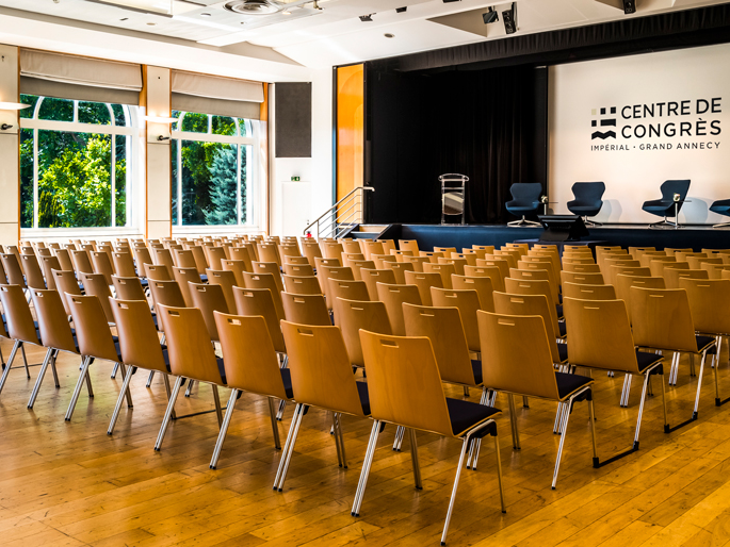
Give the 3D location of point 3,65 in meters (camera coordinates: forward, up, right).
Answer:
(13.61, 3.82, -6.62)

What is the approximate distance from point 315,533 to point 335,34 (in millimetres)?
12758

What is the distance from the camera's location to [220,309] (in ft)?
16.6

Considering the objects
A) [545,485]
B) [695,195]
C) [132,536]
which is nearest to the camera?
[132,536]

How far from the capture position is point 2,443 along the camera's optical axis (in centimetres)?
423

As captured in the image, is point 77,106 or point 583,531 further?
point 77,106

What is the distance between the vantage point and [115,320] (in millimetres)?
4617

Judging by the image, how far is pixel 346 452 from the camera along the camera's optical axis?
406 cm

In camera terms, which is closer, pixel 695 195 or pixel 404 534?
pixel 404 534

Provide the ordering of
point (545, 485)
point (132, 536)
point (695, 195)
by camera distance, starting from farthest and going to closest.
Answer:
point (695, 195), point (545, 485), point (132, 536)

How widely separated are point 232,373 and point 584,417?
2.29m

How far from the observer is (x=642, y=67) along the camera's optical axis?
1489 cm

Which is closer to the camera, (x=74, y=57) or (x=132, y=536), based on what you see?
(x=132, y=536)

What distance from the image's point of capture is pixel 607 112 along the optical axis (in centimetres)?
1542

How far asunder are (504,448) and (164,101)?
13.9 metres

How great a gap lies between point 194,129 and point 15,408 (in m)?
13.4

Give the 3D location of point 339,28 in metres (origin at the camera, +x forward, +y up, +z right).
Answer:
(14.03, 4.66, -0.48)

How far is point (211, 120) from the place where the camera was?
17.9m

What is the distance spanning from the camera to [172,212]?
17.0 metres

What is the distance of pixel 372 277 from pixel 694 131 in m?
10.8

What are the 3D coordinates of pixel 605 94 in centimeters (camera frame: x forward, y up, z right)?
(1542, 376, 504)

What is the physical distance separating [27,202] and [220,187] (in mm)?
4708

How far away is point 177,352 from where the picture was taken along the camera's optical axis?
419 cm
